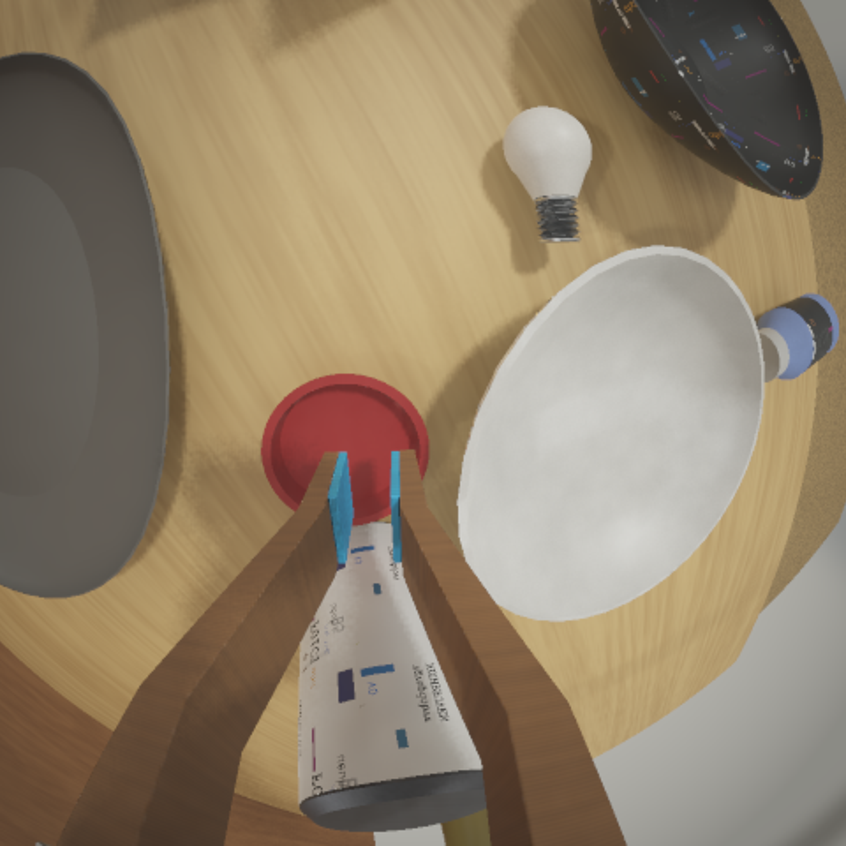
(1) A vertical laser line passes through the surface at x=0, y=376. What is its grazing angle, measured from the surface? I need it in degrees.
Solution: ~90 deg
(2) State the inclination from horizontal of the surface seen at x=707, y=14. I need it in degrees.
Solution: ~52 deg
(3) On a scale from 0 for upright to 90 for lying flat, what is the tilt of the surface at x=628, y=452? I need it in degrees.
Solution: ~90 deg
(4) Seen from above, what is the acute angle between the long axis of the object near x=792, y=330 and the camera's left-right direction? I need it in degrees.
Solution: ~18 deg
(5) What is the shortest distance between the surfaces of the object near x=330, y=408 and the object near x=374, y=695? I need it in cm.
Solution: ~0.5 centimetres
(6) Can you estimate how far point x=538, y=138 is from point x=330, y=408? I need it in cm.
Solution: ~12.5 centimetres
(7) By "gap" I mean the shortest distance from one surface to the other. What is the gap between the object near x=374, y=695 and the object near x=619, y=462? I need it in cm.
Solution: ~1.3 centimetres
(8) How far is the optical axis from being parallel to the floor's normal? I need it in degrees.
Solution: ~24 deg
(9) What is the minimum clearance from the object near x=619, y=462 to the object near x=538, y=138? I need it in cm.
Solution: ~1.3 centimetres
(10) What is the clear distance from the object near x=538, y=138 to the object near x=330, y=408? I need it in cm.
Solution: ~7.7 centimetres
